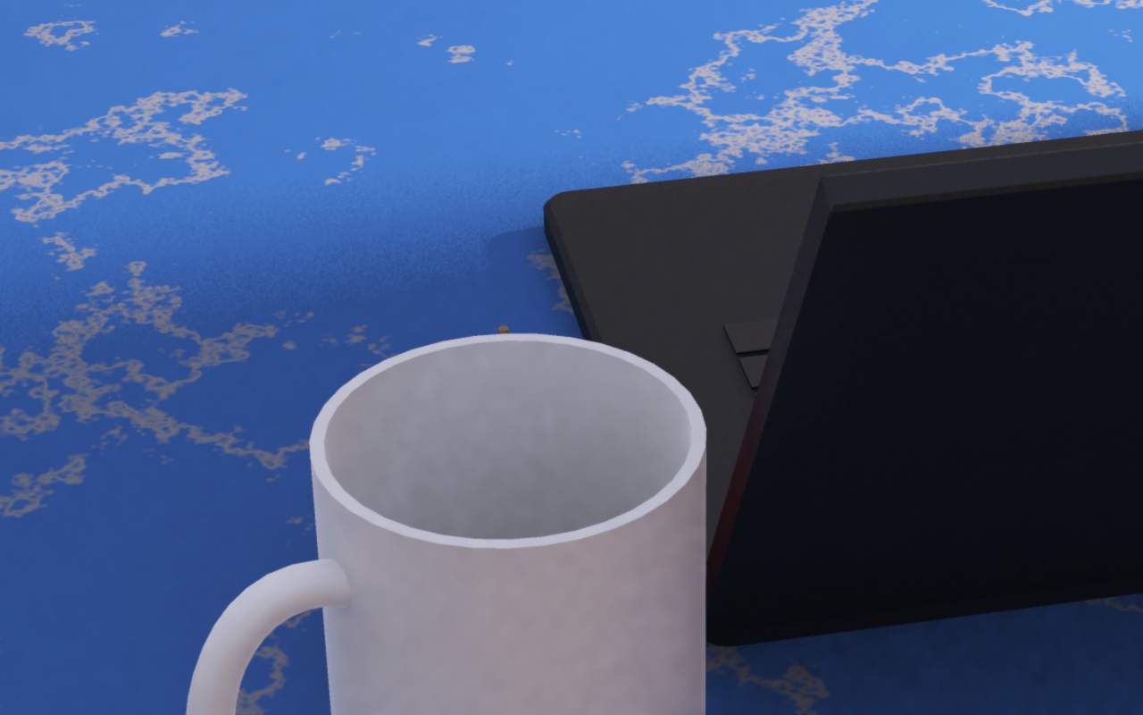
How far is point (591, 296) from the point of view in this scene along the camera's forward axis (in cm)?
85.9

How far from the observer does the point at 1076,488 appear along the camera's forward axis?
68.1 centimetres

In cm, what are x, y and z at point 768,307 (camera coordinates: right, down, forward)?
(5.7, -1.4, 85.1)

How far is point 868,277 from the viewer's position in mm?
567

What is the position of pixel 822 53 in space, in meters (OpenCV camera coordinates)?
(0.088, -0.106, 1.026)

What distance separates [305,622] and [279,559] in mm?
29

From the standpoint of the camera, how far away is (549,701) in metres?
0.59

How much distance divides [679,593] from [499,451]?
0.07m

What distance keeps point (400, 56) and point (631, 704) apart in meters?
0.47

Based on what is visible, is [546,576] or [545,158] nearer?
[546,576]

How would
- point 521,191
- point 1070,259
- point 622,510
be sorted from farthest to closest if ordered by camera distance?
point 521,191
point 622,510
point 1070,259

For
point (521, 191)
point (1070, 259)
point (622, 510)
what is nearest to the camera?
point (1070, 259)

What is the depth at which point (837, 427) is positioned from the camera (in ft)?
2.06

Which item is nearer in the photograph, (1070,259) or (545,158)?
(1070,259)

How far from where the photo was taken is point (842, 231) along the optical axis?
1.801 ft

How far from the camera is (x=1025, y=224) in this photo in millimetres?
559

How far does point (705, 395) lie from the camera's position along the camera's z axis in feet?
2.66

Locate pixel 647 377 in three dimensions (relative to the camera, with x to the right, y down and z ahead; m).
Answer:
(0.016, 0.004, 0.630)

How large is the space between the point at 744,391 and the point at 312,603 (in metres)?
0.24

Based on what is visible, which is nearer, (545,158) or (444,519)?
(444,519)

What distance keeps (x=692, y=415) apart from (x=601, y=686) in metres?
0.06

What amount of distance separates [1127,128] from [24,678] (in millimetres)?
432

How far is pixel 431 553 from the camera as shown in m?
0.58
